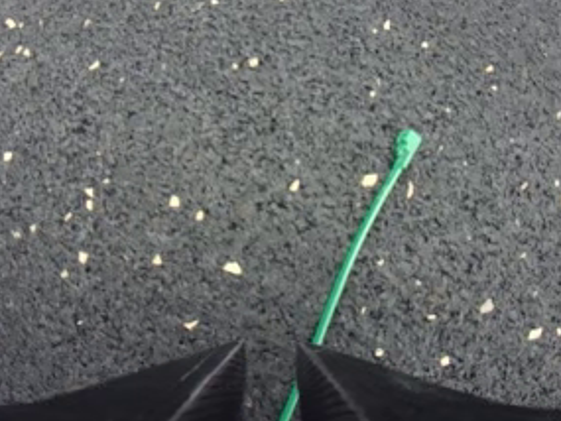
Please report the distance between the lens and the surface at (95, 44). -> roughly 17.4 cm
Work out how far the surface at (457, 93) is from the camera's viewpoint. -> roughly 16.8 cm
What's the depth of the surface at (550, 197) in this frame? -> roughly 16.1 cm
